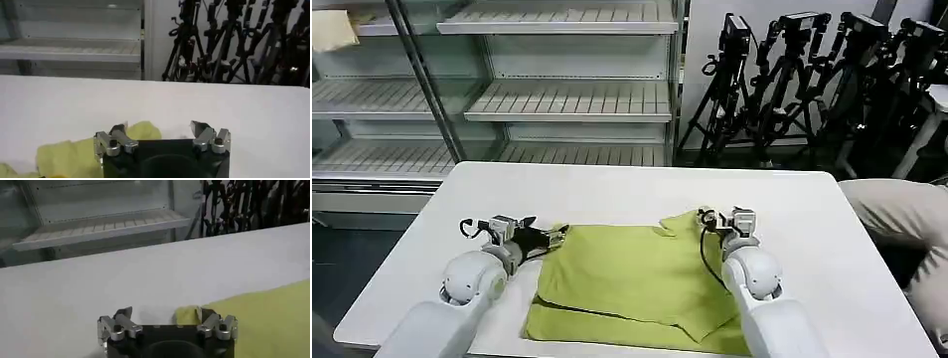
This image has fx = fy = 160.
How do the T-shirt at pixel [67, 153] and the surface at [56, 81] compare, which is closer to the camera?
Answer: Looks like the T-shirt at pixel [67, 153].
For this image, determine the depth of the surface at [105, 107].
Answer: The depth is 29.3 centimeters.
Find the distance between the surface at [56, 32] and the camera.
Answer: The depth is 113.7 centimeters.
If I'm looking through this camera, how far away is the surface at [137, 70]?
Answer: Around 121.8 centimeters.
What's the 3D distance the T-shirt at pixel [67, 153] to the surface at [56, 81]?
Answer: About 24.8 centimeters apart.
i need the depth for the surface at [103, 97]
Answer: 32.2 centimeters, roughly.
